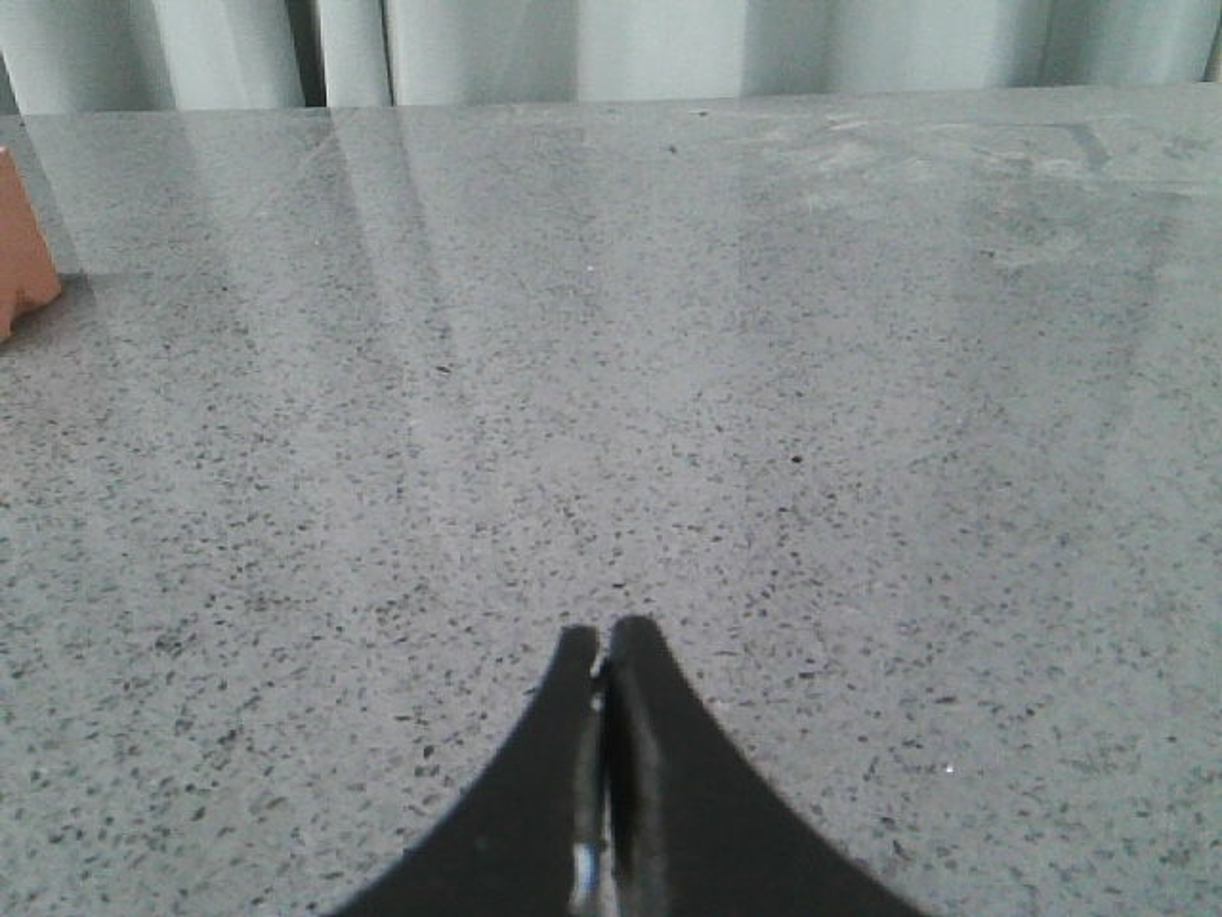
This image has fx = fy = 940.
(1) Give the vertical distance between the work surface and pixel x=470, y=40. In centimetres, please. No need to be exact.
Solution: It's 4cm up.
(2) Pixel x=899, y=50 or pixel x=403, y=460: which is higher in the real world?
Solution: Pixel x=899, y=50 is higher.
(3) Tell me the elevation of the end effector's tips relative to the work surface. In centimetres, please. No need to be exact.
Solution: The tips are 7cm up.
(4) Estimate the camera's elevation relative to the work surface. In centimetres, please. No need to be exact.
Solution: It's 16cm up.
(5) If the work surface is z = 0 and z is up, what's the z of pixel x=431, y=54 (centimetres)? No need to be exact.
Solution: It's 3cm up.
